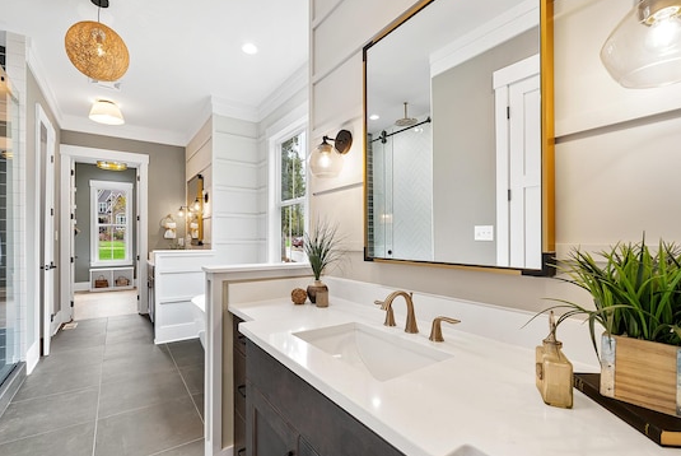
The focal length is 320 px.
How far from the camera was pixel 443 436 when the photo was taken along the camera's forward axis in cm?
56

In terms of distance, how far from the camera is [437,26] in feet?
4.19

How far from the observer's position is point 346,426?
71cm

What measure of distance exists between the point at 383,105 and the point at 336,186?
507 millimetres

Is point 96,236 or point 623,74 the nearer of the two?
point 623,74

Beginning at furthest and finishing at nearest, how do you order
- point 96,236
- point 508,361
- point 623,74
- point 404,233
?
point 96,236 → point 404,233 → point 508,361 → point 623,74

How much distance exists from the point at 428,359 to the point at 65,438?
7.40ft

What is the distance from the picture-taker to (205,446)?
162 cm

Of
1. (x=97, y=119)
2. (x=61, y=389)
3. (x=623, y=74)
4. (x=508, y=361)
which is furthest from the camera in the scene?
(x=97, y=119)

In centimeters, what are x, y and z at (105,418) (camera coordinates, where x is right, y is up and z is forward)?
(-159, -128, 201)

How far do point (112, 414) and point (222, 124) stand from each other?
10.2 ft

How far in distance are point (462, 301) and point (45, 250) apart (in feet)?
13.5

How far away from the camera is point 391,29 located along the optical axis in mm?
1473

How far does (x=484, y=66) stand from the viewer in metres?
1.12

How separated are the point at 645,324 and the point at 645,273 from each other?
94mm

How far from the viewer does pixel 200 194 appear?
4.33m

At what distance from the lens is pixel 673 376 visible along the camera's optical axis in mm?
589

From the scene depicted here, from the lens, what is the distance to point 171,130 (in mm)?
4966

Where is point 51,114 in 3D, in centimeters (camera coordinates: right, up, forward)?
(-352, 138, 371)

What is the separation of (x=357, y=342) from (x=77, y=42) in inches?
95.4

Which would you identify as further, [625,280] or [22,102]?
[22,102]

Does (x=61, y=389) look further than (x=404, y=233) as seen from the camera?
Yes

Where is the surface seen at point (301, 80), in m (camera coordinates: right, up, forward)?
(-0.41, 1.47, 3.23)
